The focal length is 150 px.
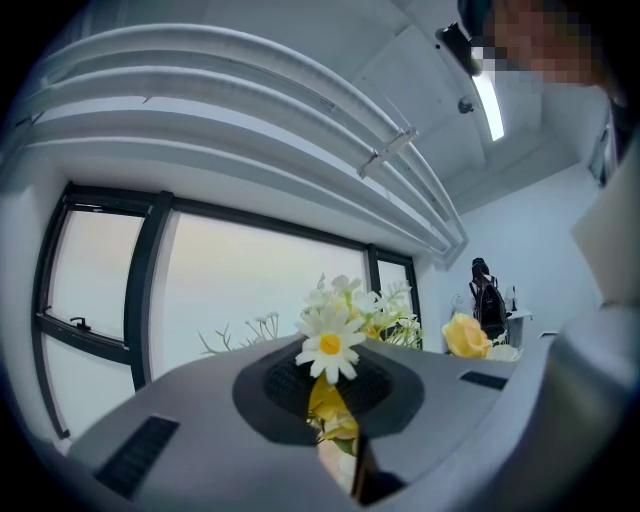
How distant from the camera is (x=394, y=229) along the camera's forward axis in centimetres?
131.2

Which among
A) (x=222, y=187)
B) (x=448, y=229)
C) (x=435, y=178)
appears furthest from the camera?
(x=448, y=229)

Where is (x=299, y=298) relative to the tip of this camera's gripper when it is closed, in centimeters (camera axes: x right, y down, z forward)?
(-15.0, 23.0, 88.4)

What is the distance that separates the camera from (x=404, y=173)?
1958 mm

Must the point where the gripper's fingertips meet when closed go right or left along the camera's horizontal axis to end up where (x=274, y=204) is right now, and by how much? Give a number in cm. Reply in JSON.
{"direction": "left", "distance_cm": 27.8}

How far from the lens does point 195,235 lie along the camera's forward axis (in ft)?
2.408

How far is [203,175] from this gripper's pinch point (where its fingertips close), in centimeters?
84.9

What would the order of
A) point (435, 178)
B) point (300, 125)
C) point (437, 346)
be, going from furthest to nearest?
point (437, 346), point (435, 178), point (300, 125)

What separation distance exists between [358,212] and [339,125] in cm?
58.7

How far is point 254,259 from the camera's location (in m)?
0.901

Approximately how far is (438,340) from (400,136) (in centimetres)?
207.1

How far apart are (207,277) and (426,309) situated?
2226mm

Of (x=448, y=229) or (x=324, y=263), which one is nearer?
(x=324, y=263)

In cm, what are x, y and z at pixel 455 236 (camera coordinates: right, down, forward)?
(205.8, -31.0, 183.7)

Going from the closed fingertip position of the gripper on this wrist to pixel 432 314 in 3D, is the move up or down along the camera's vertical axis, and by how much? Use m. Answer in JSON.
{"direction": "down", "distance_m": 0.660}

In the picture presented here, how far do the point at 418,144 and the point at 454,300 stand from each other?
2508 mm

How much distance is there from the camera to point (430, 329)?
1511 mm

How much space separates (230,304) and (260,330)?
22.7 cm

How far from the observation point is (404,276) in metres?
1.803

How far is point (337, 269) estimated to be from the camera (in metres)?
1.241

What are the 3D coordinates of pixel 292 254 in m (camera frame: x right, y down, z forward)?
(-0.198, -0.016, 1.055)

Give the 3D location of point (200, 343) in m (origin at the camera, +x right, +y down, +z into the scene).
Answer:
(-0.631, 0.458, 0.604)

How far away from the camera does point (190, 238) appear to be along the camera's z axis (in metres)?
0.714

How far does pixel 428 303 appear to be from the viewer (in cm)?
161.6

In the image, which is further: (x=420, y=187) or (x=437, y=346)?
(x=420, y=187)

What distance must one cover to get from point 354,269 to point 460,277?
2094mm

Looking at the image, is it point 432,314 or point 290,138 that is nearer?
point 290,138
